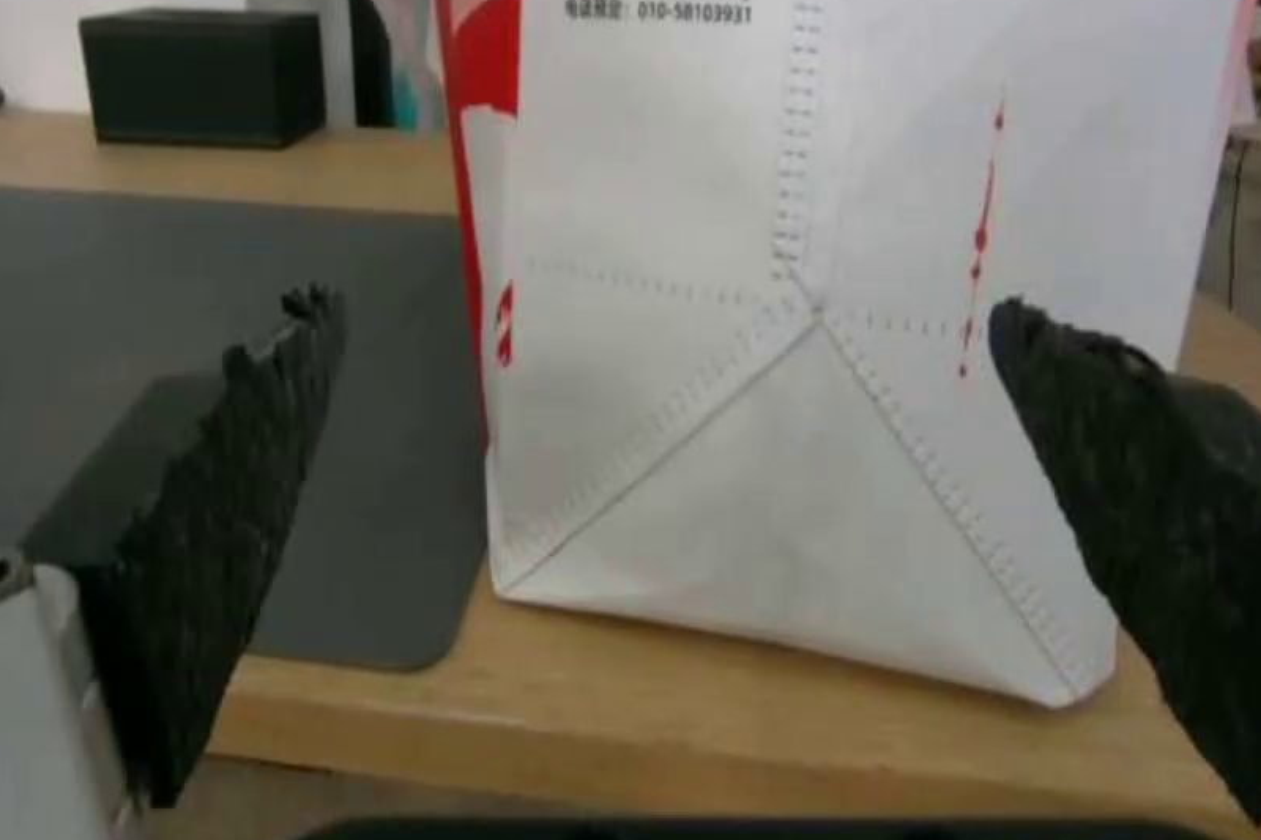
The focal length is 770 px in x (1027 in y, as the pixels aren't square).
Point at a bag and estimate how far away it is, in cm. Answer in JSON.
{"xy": [877, 27], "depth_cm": 20.5}
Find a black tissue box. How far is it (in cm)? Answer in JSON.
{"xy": [224, 78], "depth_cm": 76.4}
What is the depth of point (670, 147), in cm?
22.5
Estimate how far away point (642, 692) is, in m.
0.251
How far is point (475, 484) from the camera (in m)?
0.335
